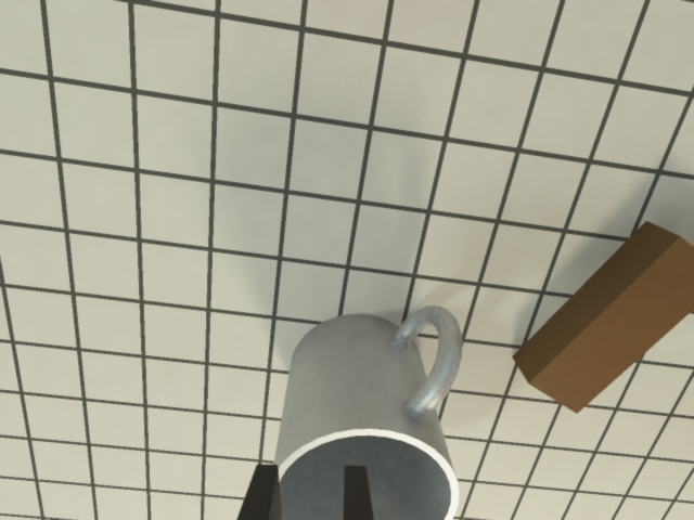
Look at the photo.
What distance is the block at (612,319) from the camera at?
Maybe 22.1 cm.
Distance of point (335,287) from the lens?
Point (335,287) sits about 23.8 cm away.
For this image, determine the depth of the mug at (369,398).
18.1 cm, roughly.
